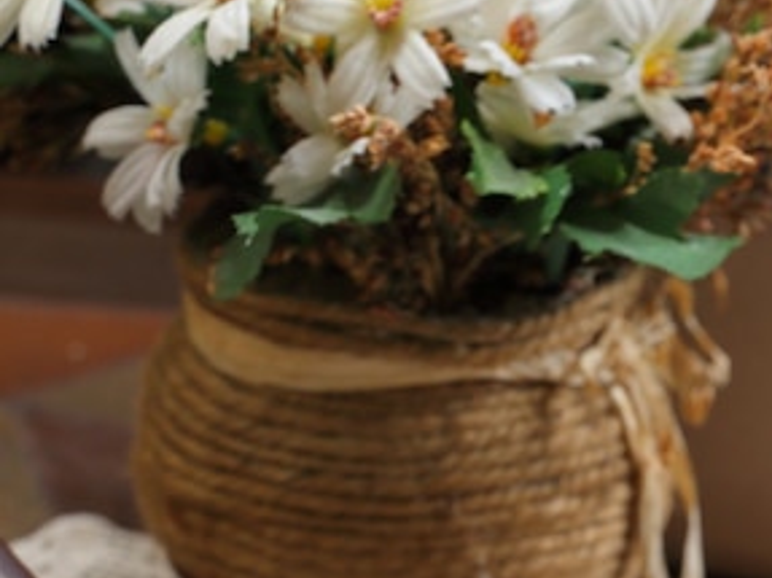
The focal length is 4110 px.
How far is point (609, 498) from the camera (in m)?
0.741
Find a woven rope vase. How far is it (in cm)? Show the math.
Location: (404, 487)
Endpoints: (135, 482), (663, 493)
Size in pixels = √((663 - 135)² + (493 - 482)²) = 528 px
Actual size ≈ 9.4 cm
Distance = focal length · actual size / size in pixels = 4110 · 9.4 / 528 = 73.2 cm
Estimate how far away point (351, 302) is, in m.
0.710
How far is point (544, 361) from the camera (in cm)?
72.0
